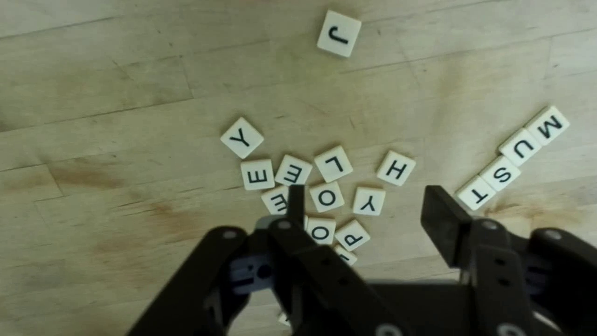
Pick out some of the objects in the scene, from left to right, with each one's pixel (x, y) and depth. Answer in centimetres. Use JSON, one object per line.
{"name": "white letter tile", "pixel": [241, 137], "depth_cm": 20.2}
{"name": "white letter tile", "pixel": [256, 174], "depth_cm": 21.2}
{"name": "white letter tile", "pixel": [275, 199], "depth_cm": 22.0}
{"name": "white letter tile", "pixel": [292, 170], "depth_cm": 21.2}
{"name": "white letter tile", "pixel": [326, 197], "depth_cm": 22.0}
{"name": "white letter tile", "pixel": [333, 164], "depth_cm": 21.0}
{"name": "white letter tile", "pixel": [339, 34], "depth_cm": 18.0}
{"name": "white letter tile", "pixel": [352, 235], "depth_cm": 23.4}
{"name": "white letter tile", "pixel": [368, 201], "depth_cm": 22.5}
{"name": "white letter tile", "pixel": [396, 168], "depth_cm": 21.2}
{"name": "white letter tile", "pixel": [476, 192], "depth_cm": 22.2}
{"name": "white letter tile", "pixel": [501, 172], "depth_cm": 21.7}
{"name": "white letter tile", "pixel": [521, 146], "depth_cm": 20.9}
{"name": "white letter tile", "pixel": [550, 123], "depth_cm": 20.4}

